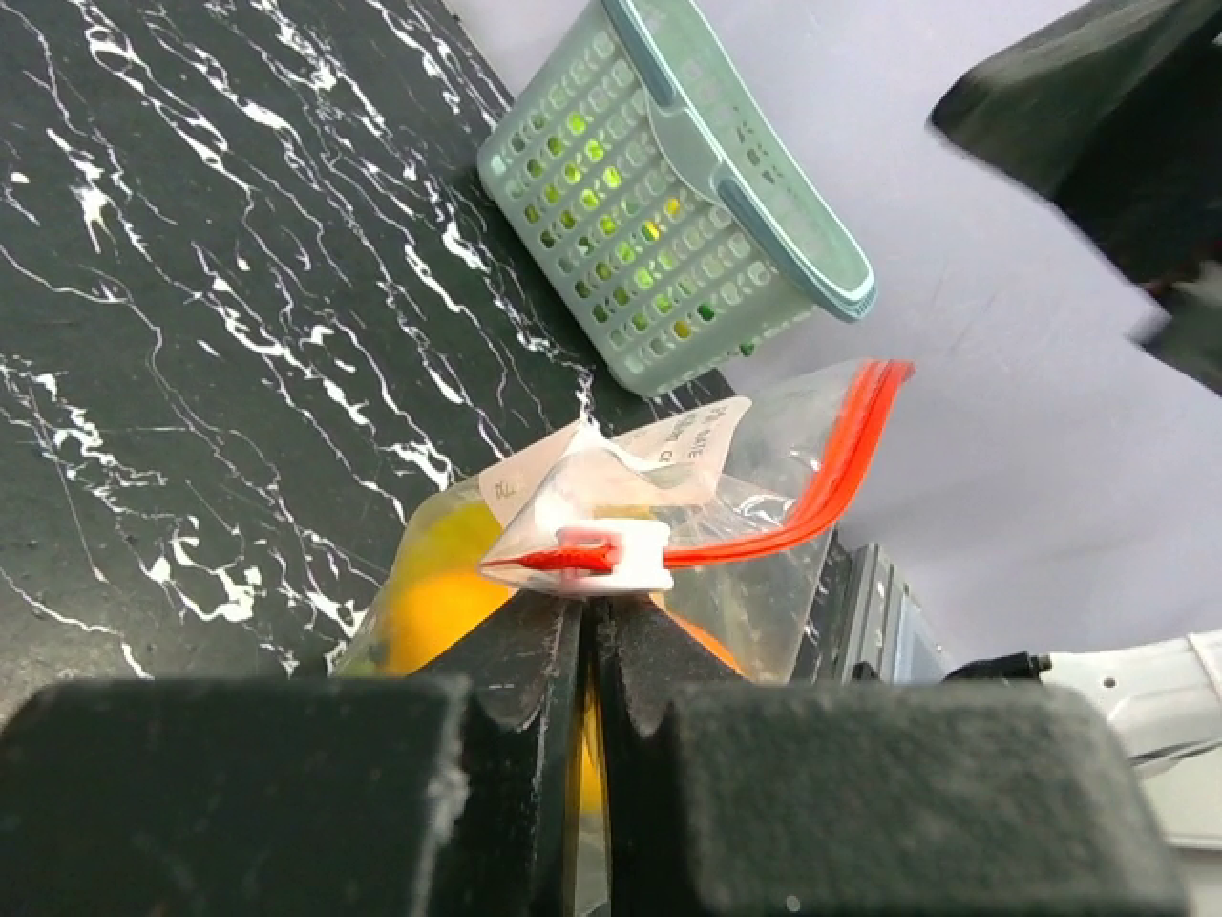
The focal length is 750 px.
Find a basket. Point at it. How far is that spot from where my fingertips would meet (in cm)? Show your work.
Where the fingertips would meet: at (588, 558), depth ≈ 14.9 cm
Basket: at (642, 176), depth ≈ 48.3 cm
Ahead = object depth − fingertip depth = 48.3 − 14.9 = 33.4 cm
Right of the fingertips ≈ 3.1 cm
Down from the fingertips ≈ -20.4 cm
Straight-line distance = √(ahead² + right² + down²) = √(33.4² + 3.1² + (-20.4)²) = 39.3 cm
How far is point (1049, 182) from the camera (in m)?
0.207
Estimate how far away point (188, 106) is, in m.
0.388
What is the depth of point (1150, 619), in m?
0.723
